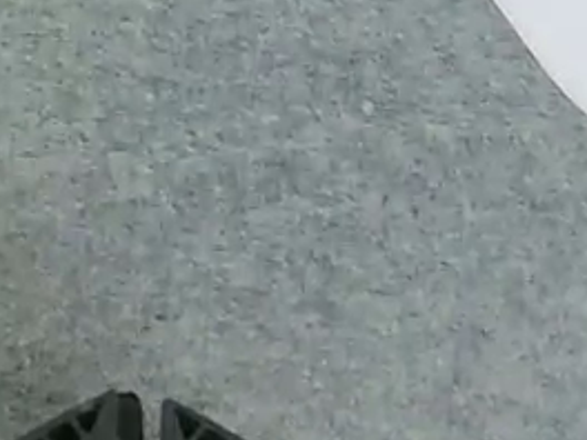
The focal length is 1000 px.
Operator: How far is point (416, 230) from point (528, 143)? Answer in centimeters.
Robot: Around 11.8 cm, point to point.
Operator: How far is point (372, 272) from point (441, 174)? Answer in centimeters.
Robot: Around 8.6 cm, point to point.
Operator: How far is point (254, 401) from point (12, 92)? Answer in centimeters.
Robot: Around 15.4 cm, point to point.
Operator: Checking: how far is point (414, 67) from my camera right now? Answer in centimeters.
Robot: Around 53.7 cm.
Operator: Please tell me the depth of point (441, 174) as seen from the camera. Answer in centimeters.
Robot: Roughly 49.0 cm.
